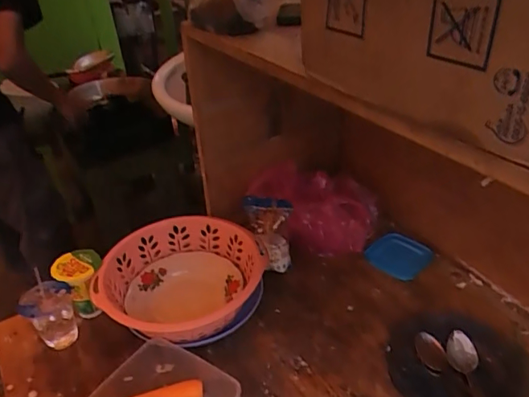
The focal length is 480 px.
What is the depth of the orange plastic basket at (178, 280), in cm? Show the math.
Edge pixels: (91, 282), (262, 282)
Real size ~ 26.7 cm
Size in the image = 262 - 91 = 171 px
Depth = focal length * real size / size in the image = 480 * 26.7 / 171 = 74.9 cm
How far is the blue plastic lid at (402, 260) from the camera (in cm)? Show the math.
Edge pixels: (373, 241), (424, 268)
Real size ~ 10.0 cm
Size in the image = sqrt((424 - 373)**2 + (268 - 241)**2) = 58 px
Depth = focal length * real size / size in the image = 480 * 10.0 / 58 = 82.8 cm
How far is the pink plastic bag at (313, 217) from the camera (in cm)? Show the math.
Edge pixels: (249, 187), (374, 228)
Real size ~ 24.4 cm
Size in the image = sqrt((374 - 249)**2 + (228 - 187)**2) = 132 px
Depth = focal length * real size / size in the image = 480 * 24.4 / 132 = 88.7 cm
